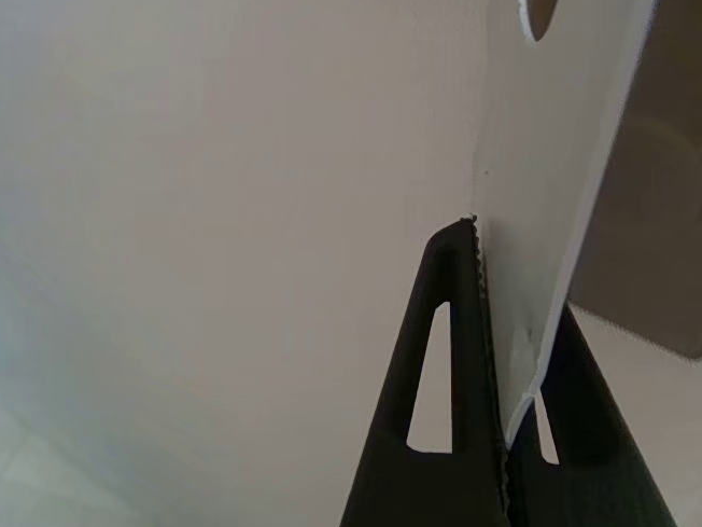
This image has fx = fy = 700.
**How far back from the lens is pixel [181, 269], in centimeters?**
Roughly 41.0 centimeters from the viewpoint.

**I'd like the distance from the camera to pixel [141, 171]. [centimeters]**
I'd estimate 36.4 centimeters.

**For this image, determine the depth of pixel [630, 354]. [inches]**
8.9 inches, roughly.

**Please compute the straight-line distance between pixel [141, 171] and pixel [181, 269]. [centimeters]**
About 6.9 centimeters apart.

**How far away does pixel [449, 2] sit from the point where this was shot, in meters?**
The camera is 0.190 meters from pixel [449, 2].

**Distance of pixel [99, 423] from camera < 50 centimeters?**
No

